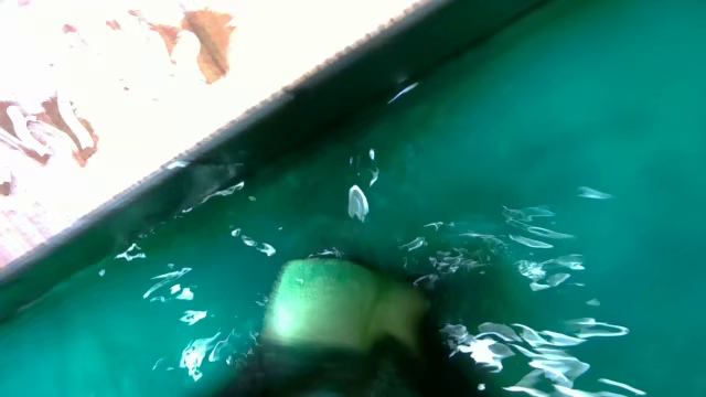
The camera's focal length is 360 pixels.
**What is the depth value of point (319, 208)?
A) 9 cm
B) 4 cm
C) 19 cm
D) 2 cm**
A

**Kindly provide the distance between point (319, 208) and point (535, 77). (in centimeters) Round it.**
6 cm

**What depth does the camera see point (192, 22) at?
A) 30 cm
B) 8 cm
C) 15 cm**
B

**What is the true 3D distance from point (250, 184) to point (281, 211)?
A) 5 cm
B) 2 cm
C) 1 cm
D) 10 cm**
C

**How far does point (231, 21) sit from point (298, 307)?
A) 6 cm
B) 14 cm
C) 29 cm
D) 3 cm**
A

